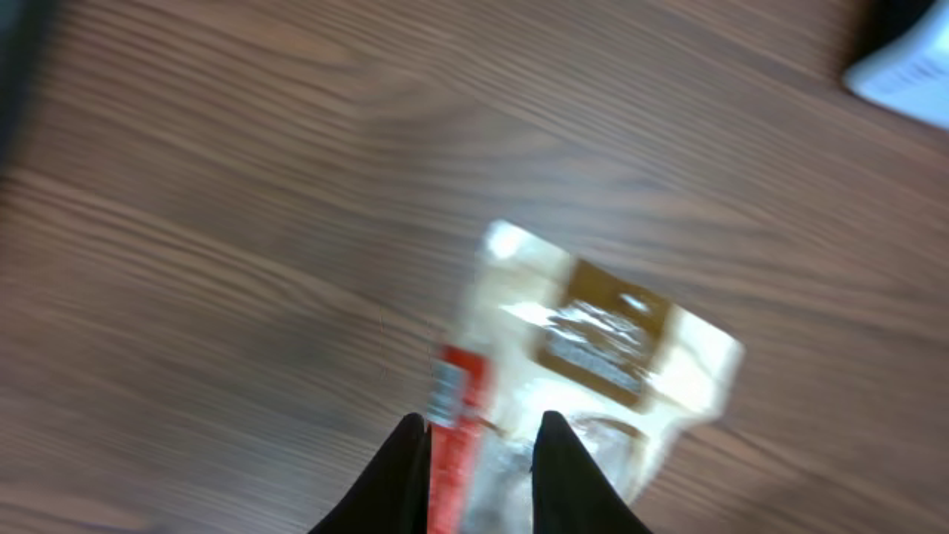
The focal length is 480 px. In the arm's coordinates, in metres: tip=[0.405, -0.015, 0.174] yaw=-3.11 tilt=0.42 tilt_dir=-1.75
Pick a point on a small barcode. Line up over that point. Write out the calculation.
Small barcode: at (450, 373)
Where the gripper would land: (443, 312)
Error right in the picture ≈ 0.003 m
Error up in the picture ≈ -0.032 m
Picture right, in the arm's axes = (cos(yaw), sin(yaw)) = (cos(-3.11), sin(-3.11)) = (-1.000, -0.032)
Picture up, in the arm's axes = (-sin(yaw), cos(yaw)) = (0.032, -1.000)
Move = error right × picture right + error up × picture up = 0.003 × (-1.000, -0.032) + (-0.032) × (0.032, -1.000) = (-0.004, 0.032) m
Target = tip + move = (0.405, -0.015) + (-0.004, 0.032) = (0.401, 0.017) m
Distance to move = √((-0.004)² + 0.032²) = 0.032 m
Lined up to begin with (within 0.02 m)? 0.032 ≥ 0.02, so no
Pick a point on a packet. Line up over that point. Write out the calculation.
Packet: at (571, 343)
Where the gripper would land: (443, 312)
Error right in the picture ≈ 0.069 m
Error up in the picture ≈ -0.014 m
Picture right, in the arm's axes = (cos(yaw), sin(yaw)) = (cos(-3.11), sin(-3.11)) = (-1.000, -0.032)
Picture up, in the arm's axes = (-sin(yaw), cos(yaw)) = (0.032, -1.000)
Move = error right × picture right + error up × picture up = 0.069 × (-1.000, -0.032) + (-0.014) × (0.032, -1.000) = (-0.069, 0.012) m
Target = tip + move = (0.405, -0.015) + (-0.069, 0.012) = (0.336, -0.003) m
Distance to move = √((-0.069)² + 0.012²) = 0.070 m
Lined up to begin with (within 0.02 m)? 0.070 ≥ 0.02, so no
